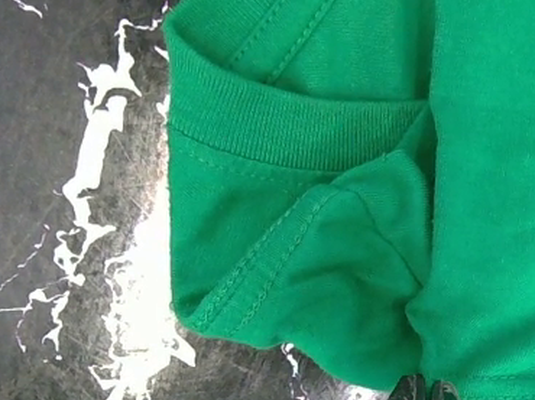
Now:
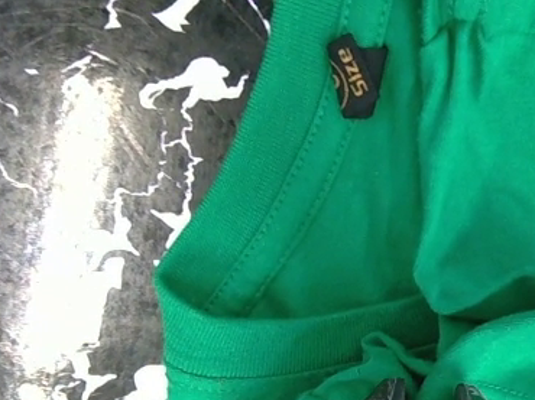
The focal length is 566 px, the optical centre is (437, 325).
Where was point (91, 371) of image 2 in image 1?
[92, 220]
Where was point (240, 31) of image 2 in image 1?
out of view
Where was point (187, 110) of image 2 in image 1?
out of view
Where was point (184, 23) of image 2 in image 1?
out of view
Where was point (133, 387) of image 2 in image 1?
[132, 242]
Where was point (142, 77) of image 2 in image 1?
out of view
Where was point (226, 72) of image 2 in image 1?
out of view
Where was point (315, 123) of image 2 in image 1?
out of view
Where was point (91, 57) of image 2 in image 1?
out of view
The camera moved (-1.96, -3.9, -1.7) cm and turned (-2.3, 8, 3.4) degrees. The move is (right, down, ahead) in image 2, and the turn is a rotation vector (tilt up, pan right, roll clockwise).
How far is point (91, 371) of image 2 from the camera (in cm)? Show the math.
In image 1: (92, 220)
Lens distortion: small
Without the rotation = (92, 220) rotated by (2.3, -8, -3.4) degrees = (-38, 209)
Parallax in y = 209 - 371 = -162 px
Pixels from centre = 209 - 325 = -116 px
Depth = (focal length * move down - pixels from centre * move ahead) / parallax = (566 * (-3.9) - (-116) * (-1.7)) / (-162) = (-2207.4 - 197.2) / (-162) = -2404.6 / (-162) = 14.8 cm
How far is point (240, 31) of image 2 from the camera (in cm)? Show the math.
In image 1: out of view, so can't triangulate
Depth ≈ 13.0 cm
